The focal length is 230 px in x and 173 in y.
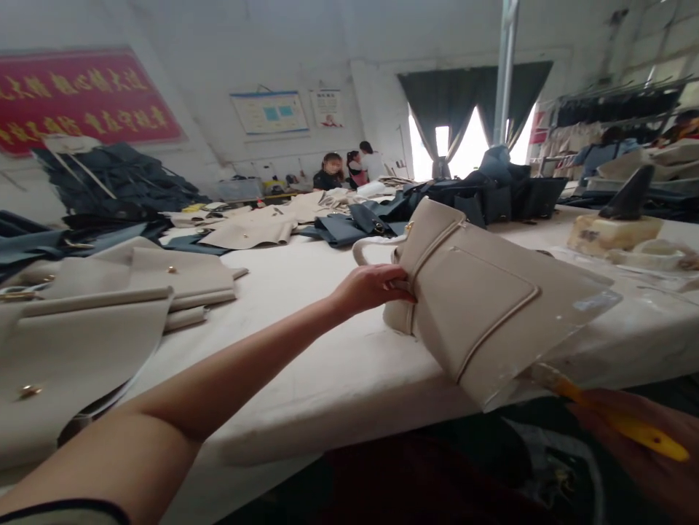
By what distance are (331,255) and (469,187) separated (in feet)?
1.991

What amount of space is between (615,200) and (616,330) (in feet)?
1.325

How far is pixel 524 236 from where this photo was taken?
704mm

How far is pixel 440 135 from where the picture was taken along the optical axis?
6.340m

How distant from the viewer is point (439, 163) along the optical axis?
650.3 cm

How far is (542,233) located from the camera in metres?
0.698

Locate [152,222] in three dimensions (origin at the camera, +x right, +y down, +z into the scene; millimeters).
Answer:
(-682, -186, 940)

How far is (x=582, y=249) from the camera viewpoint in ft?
1.657

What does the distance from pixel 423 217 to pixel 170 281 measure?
0.676 m

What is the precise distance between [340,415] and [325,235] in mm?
793

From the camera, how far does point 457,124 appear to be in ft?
19.685

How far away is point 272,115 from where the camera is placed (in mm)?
5541

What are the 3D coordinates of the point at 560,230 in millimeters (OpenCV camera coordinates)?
(708, -144, 686)

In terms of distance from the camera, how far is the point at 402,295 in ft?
0.986

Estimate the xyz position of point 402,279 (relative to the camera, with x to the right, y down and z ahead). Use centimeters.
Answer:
(7.1, 3.1, 30.2)

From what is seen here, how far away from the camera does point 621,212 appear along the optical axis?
42.5 centimetres
